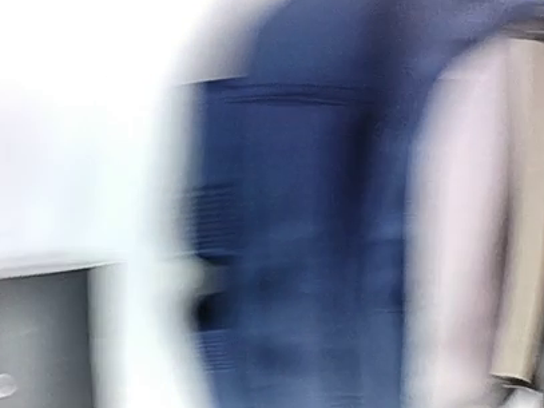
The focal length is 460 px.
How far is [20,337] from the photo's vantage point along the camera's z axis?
148 mm

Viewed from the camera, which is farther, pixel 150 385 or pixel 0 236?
pixel 150 385

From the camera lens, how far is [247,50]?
192 millimetres

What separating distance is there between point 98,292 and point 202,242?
50 millimetres

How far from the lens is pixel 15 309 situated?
0.145 meters

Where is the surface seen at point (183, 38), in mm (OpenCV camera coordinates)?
(-35, -69, 178)

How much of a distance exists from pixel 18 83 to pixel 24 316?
86 mm

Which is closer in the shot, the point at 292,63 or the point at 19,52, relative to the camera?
the point at 19,52

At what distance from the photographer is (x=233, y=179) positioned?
0.189m

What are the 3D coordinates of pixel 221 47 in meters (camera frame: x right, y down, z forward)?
(-0.021, -0.069, 0.191)

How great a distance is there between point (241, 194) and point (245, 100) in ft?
0.128

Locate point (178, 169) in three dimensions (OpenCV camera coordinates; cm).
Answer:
(-3.8, -1.5, 18.5)

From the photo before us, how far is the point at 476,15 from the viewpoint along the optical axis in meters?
0.171

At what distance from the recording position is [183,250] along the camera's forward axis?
0.630 ft

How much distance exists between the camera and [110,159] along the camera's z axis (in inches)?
6.49

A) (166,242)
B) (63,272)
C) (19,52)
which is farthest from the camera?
(166,242)

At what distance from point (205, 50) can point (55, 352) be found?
14.0 cm

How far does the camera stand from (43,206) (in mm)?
149

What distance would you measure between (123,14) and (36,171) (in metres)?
0.069

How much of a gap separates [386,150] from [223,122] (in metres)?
0.068

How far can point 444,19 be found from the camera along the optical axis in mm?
166

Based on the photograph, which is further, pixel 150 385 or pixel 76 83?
pixel 150 385

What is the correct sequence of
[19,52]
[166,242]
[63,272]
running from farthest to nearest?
[166,242]
[63,272]
[19,52]
